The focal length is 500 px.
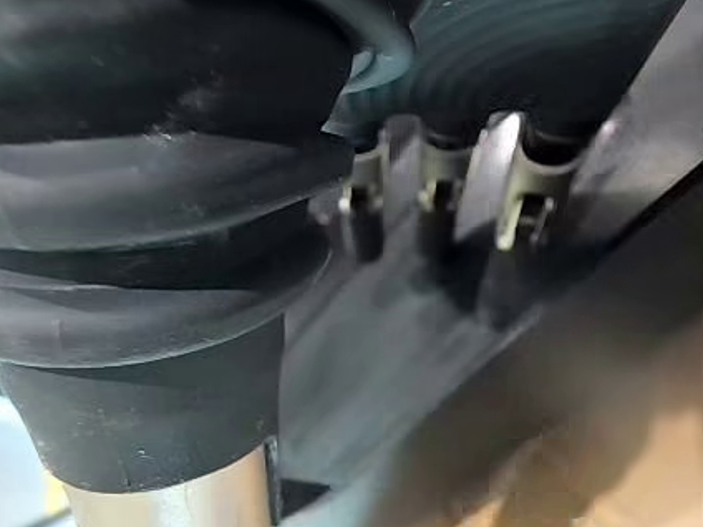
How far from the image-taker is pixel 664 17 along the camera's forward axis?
81 millimetres

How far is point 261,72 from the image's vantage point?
0.174ft

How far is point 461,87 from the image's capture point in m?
0.094

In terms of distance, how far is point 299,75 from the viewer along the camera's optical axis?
56 mm

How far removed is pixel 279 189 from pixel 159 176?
1.3cm

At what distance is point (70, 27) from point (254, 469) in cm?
6.1

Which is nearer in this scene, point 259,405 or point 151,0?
point 151,0

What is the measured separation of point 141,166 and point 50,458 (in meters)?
0.047

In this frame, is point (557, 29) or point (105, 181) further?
point (557, 29)

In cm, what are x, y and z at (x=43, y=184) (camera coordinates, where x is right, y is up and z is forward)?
(-2.8, 0.7, 4.9)

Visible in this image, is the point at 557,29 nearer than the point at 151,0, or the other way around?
the point at 151,0

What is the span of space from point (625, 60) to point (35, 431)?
0.107 metres

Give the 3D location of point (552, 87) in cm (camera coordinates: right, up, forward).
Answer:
(3.6, 3.1, 9.4)

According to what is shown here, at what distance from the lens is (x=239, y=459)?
72 mm

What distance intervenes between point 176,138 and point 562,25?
6.1cm

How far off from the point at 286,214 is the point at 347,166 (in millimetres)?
11

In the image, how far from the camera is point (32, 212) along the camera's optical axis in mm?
50

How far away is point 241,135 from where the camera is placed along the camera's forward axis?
0.054 m

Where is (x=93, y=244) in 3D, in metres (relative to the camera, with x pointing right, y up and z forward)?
(-0.026, 0.002, 0.052)

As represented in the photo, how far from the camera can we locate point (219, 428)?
0.067m

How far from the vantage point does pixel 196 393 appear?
62mm
